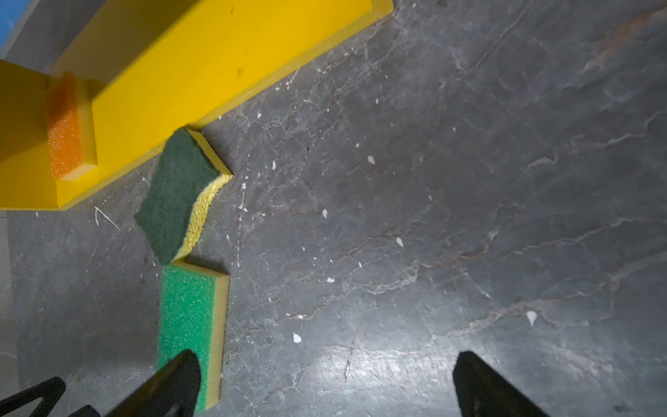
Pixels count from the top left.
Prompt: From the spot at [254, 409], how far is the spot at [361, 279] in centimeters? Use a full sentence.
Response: Measured point to point, the spot at [254, 409] and the spot at [361, 279] are 15.3 cm apart.

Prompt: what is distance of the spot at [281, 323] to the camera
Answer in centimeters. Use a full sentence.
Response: The z-distance from the camera to the spot at [281, 323] is 21.7 cm.

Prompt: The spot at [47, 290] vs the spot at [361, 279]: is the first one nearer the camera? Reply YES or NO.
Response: NO

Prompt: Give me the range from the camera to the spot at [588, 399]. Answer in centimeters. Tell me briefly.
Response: The depth at the spot at [588, 399] is 13.5 cm.

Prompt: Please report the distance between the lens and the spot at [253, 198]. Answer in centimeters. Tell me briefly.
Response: The depth at the spot at [253, 198] is 23.2 cm.

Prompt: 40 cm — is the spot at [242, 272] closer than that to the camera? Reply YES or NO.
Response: YES

